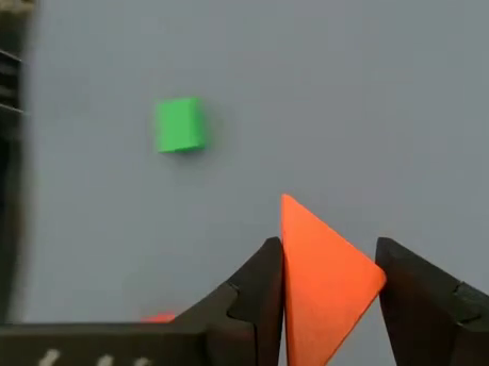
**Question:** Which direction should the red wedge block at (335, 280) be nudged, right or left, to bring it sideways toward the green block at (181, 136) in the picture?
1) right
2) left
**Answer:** 2

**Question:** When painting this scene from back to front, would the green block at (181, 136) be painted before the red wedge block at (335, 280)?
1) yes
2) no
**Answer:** 1

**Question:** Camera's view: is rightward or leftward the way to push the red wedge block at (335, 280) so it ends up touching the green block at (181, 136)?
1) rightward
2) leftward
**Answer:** 2

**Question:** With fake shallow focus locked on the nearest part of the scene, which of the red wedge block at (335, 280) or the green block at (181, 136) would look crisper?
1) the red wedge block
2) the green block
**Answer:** 1

